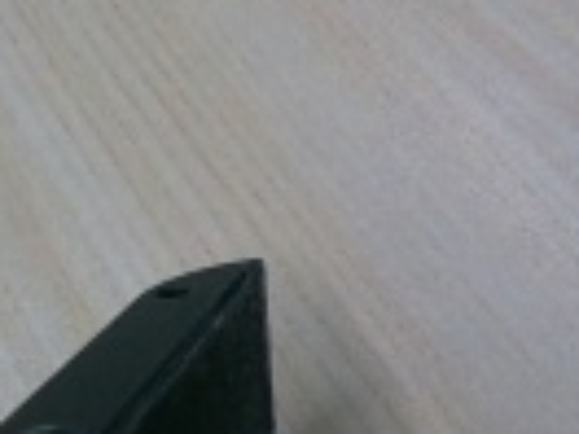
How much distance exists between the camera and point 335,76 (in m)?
0.13

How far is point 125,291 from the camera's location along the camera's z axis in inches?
4.79

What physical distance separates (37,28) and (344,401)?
74 millimetres

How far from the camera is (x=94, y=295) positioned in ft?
0.40

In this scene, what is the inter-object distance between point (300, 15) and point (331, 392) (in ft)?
0.19

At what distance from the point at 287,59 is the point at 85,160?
3.0 centimetres

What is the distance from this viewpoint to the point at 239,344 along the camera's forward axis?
0.09 m

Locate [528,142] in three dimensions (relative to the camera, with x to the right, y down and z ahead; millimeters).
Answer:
(31, -10, 121)

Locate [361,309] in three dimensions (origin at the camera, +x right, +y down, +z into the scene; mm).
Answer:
(9, 11, 114)

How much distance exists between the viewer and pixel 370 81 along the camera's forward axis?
0.13 m

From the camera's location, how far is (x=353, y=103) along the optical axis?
130mm

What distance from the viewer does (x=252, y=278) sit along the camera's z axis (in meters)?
0.09

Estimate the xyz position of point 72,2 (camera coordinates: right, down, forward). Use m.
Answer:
(-0.030, -0.031, 0.150)

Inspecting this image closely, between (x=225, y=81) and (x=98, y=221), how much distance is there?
0.03 meters

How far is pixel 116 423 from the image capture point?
0.223 ft

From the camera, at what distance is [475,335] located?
4.28 inches

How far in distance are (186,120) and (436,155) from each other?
3.4 centimetres
